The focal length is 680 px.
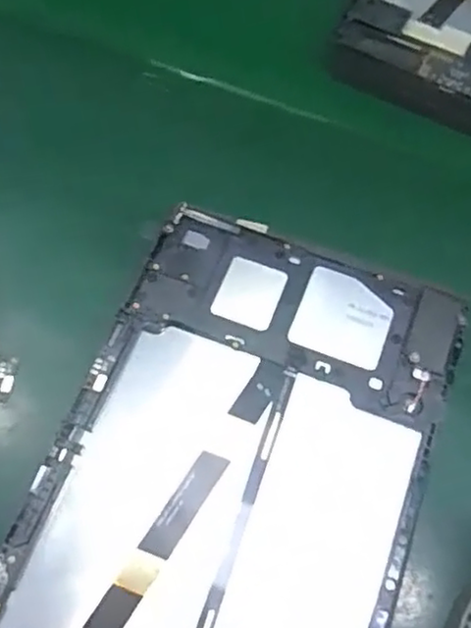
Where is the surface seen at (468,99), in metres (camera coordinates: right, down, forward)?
(0.130, -0.119, 0.368)

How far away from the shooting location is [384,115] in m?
0.385

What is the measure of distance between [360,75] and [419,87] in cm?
3.4

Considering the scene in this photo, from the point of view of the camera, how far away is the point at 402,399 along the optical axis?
29.0cm

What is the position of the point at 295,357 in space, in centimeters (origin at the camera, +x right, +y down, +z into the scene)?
(2.8, 1.9, 29.9)

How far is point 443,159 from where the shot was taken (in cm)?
37.5

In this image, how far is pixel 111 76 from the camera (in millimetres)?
398

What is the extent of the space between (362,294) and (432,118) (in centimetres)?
13.3

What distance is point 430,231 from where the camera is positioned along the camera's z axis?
1.211ft

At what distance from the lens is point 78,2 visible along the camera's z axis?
418 mm

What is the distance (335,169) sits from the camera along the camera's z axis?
38.4 cm

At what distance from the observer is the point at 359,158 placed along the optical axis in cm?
38.3

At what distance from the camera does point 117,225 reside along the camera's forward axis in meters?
0.371

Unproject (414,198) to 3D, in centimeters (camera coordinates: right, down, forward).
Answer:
(10.1, -6.5, 37.3)
